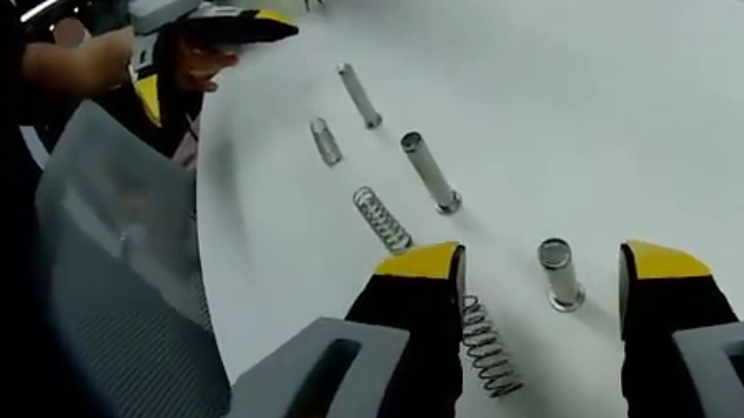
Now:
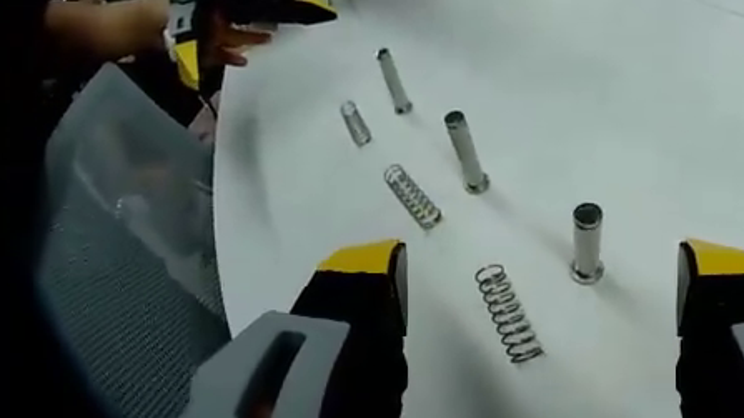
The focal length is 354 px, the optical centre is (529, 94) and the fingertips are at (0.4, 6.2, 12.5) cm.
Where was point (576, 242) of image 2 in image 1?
[549, 276]
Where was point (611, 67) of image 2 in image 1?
[589, 63]
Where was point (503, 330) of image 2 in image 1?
[480, 364]
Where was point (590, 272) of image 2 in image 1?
[569, 299]
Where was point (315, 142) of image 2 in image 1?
[288, 163]
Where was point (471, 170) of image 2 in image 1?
[439, 191]
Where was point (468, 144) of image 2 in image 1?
[431, 164]
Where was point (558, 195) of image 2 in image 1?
[530, 212]
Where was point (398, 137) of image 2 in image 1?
[368, 155]
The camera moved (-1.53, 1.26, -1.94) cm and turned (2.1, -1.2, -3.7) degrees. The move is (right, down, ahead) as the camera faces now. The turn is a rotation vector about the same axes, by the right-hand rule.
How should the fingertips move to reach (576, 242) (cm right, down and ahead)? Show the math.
Same point in image 1: (549, 276)
Lens distortion: too large to triangulate
Estimated depth ≈ 14.0 cm
Right of the camera ≈ 2.0 cm
Down from the camera ≈ 6.3 cm
Offset = (right, down, depth) − fingertips = (2.0, 6.3, 14.0) − (0.4, 6.2, 12.5) = (1.6, 0.1, 1.5) cm
Is that point where the fingertips would close? maybe
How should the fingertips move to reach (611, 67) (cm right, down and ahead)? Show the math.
Same point in image 1: (589, 63)
Lens distortion: small
Without the rotation = (589, 63) rotated by (-2.1, 1.2, 3.7) degrees = (598, 80)
Disparity in x = 598 − 611 = -13 px
Pixels from centre = 598 − 529 = 69 px
Depth = (focal length × move right − pixels from centre × move ahead) / disparity = (354 × (-1.53) − 69 × (-1.94)) / (-13) = (-541.62 − (-133.86)) / (-13) = -407.76 / (-13) = 31.4 cm
Right of the camera ≈ 7.4 cm
Down from the camera ≈ -2.5 cm
Offset = (right, down, depth) − fingertips = (7.4, -2.5, 31.4) − (0.4, 6.2, 12.5) = (7.0, -8.7, 18.9) cm
Is that point where the fingertips would close? no
